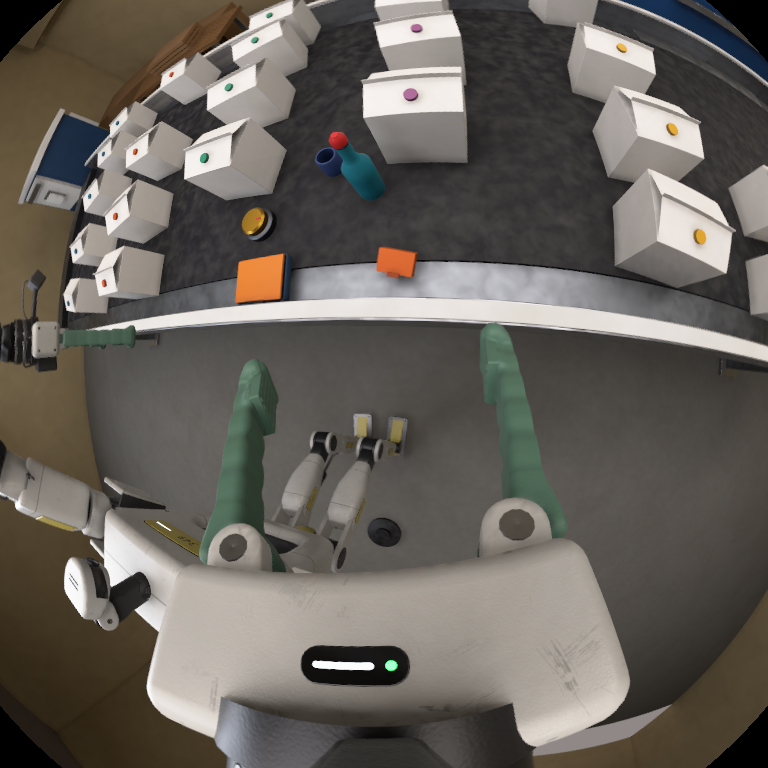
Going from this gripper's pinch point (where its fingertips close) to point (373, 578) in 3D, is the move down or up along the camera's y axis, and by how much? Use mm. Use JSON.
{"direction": "down", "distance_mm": 51}

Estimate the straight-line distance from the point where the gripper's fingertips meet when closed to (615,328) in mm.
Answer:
570

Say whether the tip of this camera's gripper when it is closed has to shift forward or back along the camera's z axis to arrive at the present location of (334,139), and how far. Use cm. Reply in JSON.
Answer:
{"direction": "forward", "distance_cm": 28.9}

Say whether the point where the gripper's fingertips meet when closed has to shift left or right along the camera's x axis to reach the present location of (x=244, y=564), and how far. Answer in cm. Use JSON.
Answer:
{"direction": "left", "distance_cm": 3.1}

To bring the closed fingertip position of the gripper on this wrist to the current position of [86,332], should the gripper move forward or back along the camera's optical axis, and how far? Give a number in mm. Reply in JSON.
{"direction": "forward", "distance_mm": 99}

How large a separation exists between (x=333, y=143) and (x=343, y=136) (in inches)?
1.01

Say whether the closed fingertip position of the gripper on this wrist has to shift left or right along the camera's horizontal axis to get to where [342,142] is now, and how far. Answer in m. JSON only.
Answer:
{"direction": "left", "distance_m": 0.079}

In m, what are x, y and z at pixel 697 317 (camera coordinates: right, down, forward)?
(0.883, -0.187, 0.505)

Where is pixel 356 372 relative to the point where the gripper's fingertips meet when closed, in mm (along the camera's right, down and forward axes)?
(-149, -52, 1519)

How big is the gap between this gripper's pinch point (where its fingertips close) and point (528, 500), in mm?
123

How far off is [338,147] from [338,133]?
3.3 centimetres

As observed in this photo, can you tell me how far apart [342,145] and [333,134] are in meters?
0.032

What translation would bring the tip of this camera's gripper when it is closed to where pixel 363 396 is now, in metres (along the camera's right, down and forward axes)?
(-0.109, 0.083, 1.522)

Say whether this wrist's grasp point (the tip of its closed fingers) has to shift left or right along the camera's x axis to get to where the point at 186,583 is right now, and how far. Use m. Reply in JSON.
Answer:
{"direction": "left", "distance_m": 0.040}

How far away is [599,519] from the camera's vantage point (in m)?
1.381

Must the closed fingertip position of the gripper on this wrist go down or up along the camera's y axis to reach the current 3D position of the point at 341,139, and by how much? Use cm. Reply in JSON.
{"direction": "up", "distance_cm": 48.4}

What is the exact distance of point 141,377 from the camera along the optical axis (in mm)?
2324

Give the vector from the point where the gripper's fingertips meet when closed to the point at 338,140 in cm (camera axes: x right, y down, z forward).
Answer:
(-8.6, -48.1, 29.2)

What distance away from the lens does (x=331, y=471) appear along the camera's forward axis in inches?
71.21

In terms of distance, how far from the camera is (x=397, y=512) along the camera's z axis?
1.720 metres
